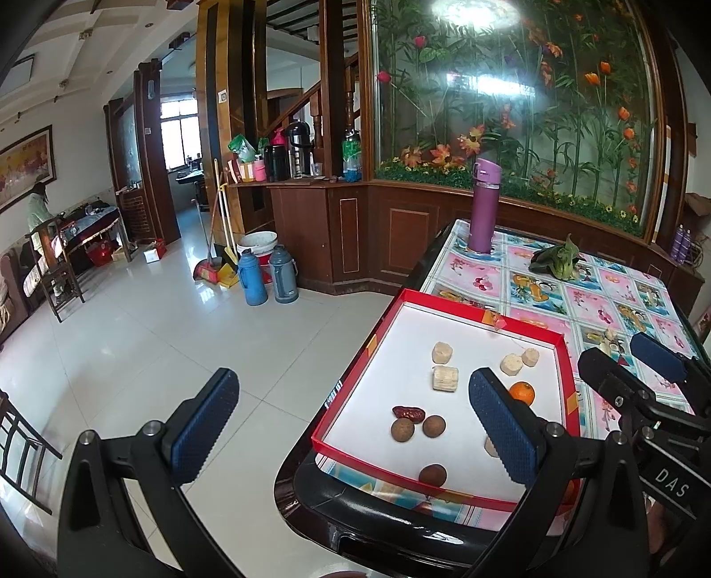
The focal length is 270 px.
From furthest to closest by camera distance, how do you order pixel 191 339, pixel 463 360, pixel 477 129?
pixel 191 339 → pixel 477 129 → pixel 463 360

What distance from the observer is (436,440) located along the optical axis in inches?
8.86

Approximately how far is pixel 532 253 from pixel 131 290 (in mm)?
2891

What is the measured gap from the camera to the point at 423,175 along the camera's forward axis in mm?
1362

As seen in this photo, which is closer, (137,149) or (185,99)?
(137,149)

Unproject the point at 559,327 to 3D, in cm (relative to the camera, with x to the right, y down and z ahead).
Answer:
(35.0, 5.7, 36.2)

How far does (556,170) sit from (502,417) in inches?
62.19

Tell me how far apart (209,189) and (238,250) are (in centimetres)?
64.6

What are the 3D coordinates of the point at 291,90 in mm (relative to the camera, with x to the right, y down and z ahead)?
(-1202, -4011, 4214)

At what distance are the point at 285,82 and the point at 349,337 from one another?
5.24 metres

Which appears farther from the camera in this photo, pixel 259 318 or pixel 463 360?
pixel 259 318

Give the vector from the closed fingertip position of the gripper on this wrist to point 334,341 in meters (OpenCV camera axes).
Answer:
(-0.094, 0.223, 1.308)

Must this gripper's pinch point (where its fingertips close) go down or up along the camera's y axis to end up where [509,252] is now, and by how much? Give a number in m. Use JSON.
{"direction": "up", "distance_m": 0.136}

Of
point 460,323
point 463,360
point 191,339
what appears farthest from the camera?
point 191,339

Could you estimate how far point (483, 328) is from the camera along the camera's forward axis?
0.36m

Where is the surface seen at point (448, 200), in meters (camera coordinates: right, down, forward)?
(0.502, -0.484, 1.317)

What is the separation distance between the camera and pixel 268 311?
5.473 feet

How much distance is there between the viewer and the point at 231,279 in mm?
1972

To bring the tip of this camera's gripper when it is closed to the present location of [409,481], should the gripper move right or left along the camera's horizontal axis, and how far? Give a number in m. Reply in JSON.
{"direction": "right", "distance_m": 0.046}

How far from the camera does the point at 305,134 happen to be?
1578mm

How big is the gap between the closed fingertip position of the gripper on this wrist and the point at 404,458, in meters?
0.15

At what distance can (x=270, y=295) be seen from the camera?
1812 millimetres

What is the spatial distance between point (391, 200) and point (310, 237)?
0.54 m

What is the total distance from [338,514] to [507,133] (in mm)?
1572

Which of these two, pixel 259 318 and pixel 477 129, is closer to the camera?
pixel 477 129

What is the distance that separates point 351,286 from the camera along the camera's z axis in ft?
5.88

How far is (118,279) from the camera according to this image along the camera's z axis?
215.6 centimetres
